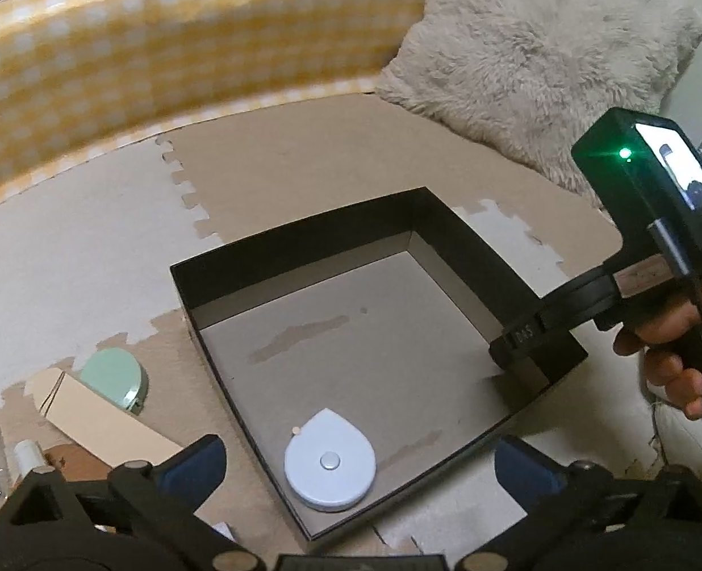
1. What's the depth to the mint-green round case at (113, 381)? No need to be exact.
9 inches or so.
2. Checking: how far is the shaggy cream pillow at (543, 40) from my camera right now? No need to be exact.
The camera is 16 inches from the shaggy cream pillow at (543, 40).
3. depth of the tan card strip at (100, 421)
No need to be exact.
I'd estimate 8 inches.
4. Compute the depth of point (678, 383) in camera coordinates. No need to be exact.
Depth: 6 inches.
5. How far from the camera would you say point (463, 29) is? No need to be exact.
Around 18 inches.
